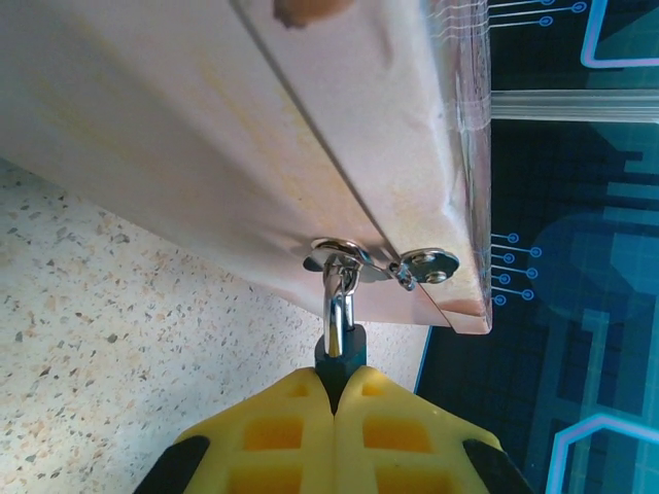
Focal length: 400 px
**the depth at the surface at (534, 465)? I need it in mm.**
579

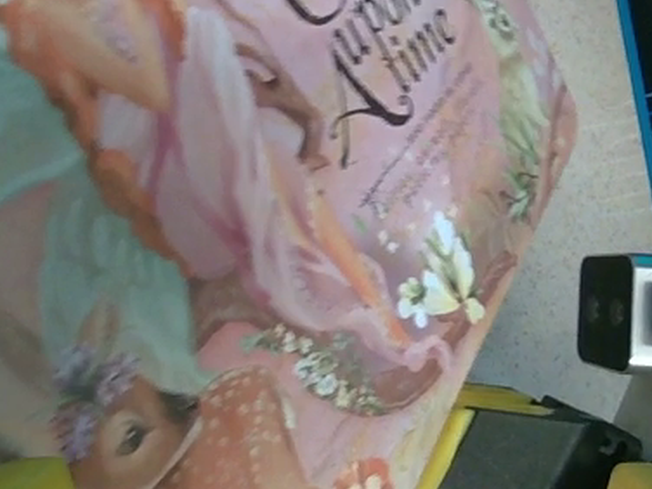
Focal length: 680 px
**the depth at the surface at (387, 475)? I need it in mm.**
151

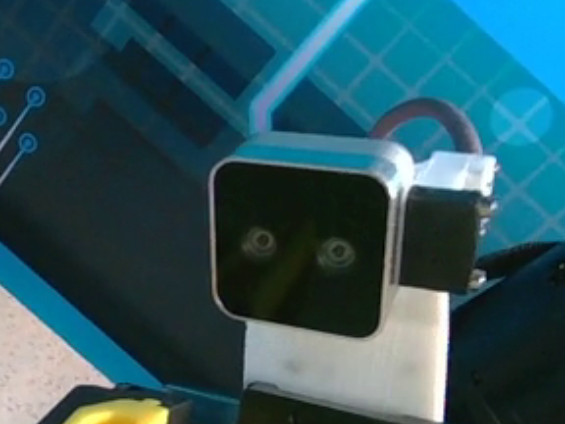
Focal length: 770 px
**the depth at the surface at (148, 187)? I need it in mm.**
672

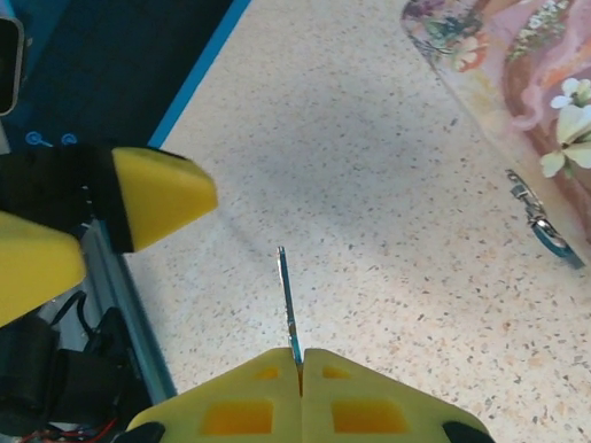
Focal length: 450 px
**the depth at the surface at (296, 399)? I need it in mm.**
71

